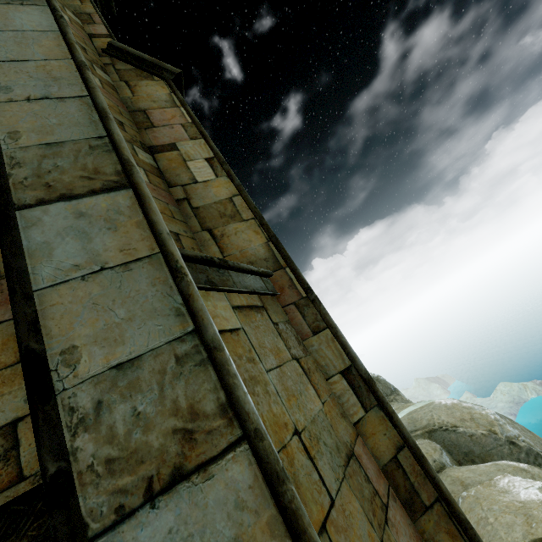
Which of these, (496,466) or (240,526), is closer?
(240,526)

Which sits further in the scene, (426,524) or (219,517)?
(426,524)

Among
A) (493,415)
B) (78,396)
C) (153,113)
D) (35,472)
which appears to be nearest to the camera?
(78,396)

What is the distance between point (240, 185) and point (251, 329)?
2251mm

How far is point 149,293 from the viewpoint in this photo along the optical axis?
146 cm

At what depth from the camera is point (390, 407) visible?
2578 millimetres

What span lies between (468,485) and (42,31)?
833 centimetres

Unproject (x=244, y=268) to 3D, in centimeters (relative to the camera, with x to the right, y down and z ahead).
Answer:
(-26, -3, 261)

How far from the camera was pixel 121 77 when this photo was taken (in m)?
4.54

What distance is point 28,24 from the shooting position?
8.34 feet

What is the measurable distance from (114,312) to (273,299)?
175cm

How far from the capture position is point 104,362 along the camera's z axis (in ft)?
4.11

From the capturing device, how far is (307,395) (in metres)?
2.20

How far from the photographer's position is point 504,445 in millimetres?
5711

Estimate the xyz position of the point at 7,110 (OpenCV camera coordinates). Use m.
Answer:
(-1.88, -1.15, 1.93)

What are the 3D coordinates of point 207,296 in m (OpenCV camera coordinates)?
(-0.46, 0.19, 1.97)

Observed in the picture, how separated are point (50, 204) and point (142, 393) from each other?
4.15 feet

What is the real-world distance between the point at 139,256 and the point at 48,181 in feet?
2.63

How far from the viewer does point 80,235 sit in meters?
1.55

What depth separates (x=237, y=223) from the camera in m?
3.44

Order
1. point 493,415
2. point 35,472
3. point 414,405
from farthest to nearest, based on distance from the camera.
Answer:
1. point 414,405
2. point 493,415
3. point 35,472

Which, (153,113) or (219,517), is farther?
(153,113)

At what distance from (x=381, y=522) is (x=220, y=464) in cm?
154
